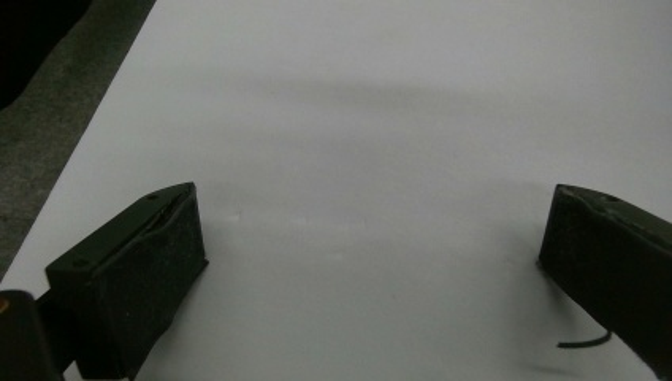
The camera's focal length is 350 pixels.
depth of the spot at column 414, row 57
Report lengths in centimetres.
12.5
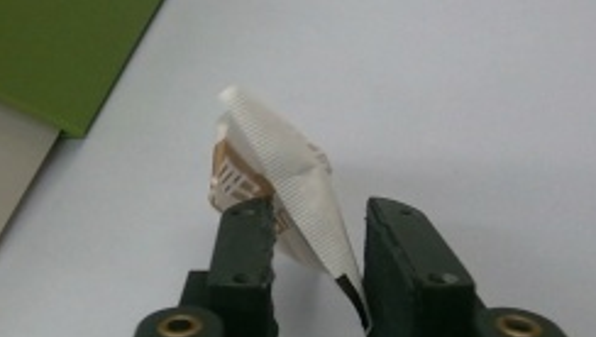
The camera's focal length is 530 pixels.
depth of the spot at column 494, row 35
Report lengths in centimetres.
19.3
